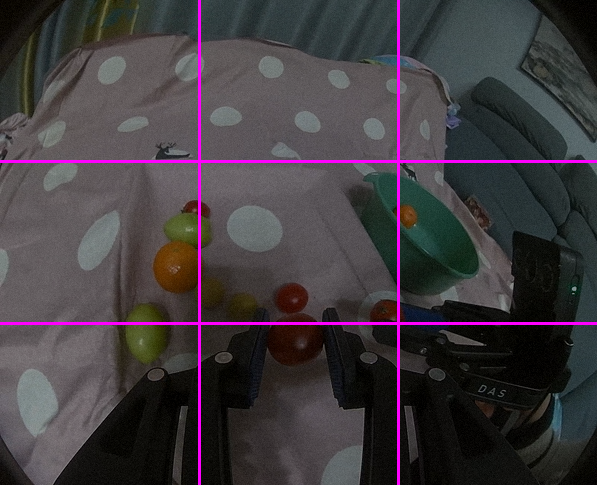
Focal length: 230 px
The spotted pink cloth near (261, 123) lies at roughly forty-four centimetres from the camera.
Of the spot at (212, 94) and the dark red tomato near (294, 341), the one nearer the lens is the dark red tomato near (294, 341).
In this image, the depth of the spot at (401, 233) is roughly twenty-four centimetres.
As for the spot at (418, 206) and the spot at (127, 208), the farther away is the spot at (418, 206).
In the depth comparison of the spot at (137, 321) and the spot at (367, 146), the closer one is the spot at (137, 321).
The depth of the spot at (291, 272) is twenty-five centimetres.
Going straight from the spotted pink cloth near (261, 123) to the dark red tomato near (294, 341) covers forty-seven centimetres.
